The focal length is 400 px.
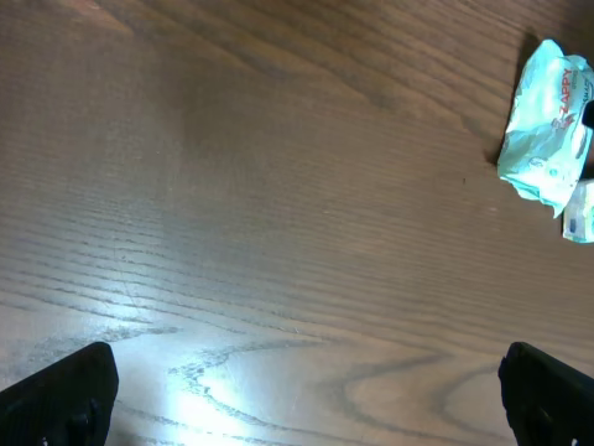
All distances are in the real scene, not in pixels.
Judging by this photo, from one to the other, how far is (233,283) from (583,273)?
32.2 cm

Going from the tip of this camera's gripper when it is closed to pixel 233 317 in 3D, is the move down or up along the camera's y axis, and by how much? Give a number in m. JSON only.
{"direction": "down", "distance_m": 0.034}

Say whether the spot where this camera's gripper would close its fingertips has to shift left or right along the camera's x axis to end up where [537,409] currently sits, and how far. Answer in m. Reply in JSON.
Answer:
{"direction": "right", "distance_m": 0.047}

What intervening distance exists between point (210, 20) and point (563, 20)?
284 mm

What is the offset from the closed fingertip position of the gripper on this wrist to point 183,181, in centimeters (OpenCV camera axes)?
(-7.6, -6.1, 17.2)

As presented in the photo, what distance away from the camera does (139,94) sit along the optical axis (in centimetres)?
25.3

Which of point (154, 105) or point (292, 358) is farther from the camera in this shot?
point (292, 358)

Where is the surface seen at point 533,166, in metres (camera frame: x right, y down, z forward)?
(0.181, -0.043, 0.302)

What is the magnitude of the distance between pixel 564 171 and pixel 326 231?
0.634 ft

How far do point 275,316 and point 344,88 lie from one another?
17.2 cm

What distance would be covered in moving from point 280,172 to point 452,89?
0.149 m

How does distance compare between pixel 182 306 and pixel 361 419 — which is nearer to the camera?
pixel 182 306

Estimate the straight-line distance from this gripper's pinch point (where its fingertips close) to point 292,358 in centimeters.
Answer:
22.0

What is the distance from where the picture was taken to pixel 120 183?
25.8 cm

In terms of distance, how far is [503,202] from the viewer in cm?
33.2

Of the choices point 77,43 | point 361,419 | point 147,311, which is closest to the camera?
point 77,43

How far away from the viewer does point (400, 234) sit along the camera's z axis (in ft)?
1.025

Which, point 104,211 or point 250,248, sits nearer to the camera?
point 104,211

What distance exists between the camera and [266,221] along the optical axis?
0.933 feet

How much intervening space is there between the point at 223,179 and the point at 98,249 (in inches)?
3.62

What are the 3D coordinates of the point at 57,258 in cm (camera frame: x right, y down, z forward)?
(-15.1, 2.2, 25.4)

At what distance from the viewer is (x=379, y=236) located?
0.308m

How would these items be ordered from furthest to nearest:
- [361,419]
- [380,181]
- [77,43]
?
[361,419] > [380,181] > [77,43]

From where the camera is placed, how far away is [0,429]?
6.5 centimetres

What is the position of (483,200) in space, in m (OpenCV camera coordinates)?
(0.153, -0.019, 0.327)

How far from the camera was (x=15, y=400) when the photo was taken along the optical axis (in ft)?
0.228

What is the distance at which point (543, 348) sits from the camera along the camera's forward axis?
0.366 meters
